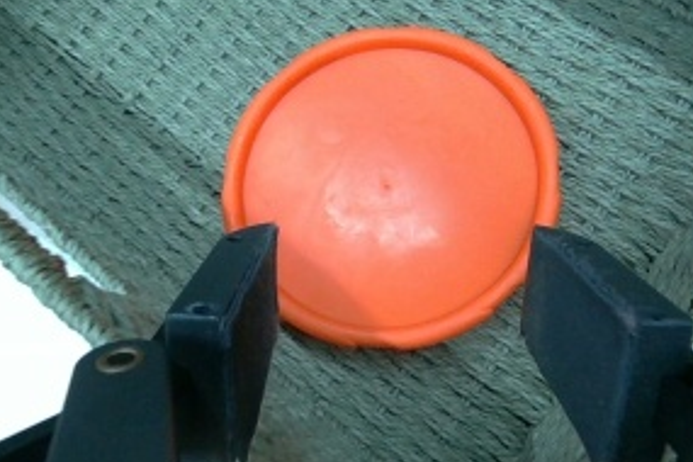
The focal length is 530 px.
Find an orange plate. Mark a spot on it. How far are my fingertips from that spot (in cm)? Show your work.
Where the fingertips would meet: pixel (391, 254), depth ~ 11.2 cm
Orange plate: pixel (395, 147), depth ~ 24.2 cm
Forward = object depth - fingertip depth = 24.2 - 11.2 = 13.0 cm
Right of the fingertips ~ 1.2 cm
Down from the fingertips ~ -4.1 cm
Distance = sqrt(forward**2 + right**2 + down**2) = sqrt(13.0**2 + 1.2**2 + (-4.1)**2) = 13.7 cm
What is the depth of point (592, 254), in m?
0.090
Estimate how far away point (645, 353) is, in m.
0.071
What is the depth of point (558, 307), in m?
0.092
